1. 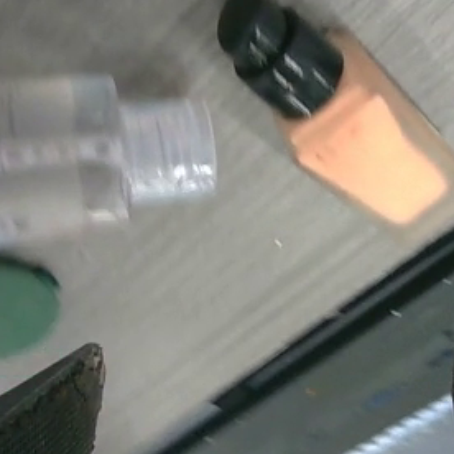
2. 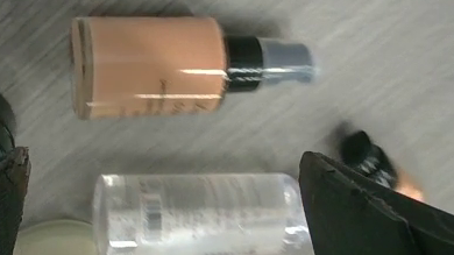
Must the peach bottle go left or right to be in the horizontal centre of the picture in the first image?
left
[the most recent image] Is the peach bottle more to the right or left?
left
